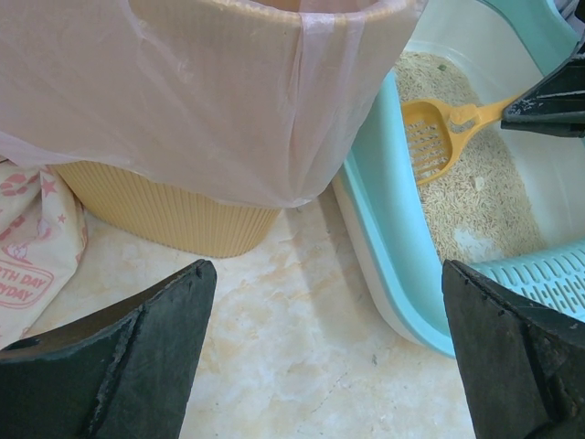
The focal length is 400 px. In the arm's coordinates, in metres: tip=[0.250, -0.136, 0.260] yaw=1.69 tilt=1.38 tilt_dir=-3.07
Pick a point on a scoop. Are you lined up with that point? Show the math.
Scoop: at (435, 144)
Going straight down, the gripper lands at: (260, 367)
Gap right in the image ~ 0.181 m
Gap up in the image ~ 0.250 m
Image right, in the arm's axes = (cos(yaw), sin(yaw)) = (cos(1.69), sin(1.69)) = (-0.119, 0.993)
Image up, in the arm's axes = (-sin(yaw), cos(yaw)) = (-0.993, -0.119)
Move = gap right * image right + gap up * image up = 0.181 * (-0.119, 0.993) + 0.250 * (-0.993, -0.119) = (-0.270, 0.150) m
Target = tip + move = (0.250, -0.136) + (-0.270, 0.150) = (-0.020, 0.014) m
Distance to move = sqrt((-0.270)**2 + 0.150**2) = 0.309 m
Lined up (within 0.02 m)? 0.309 >= 0.02, so no
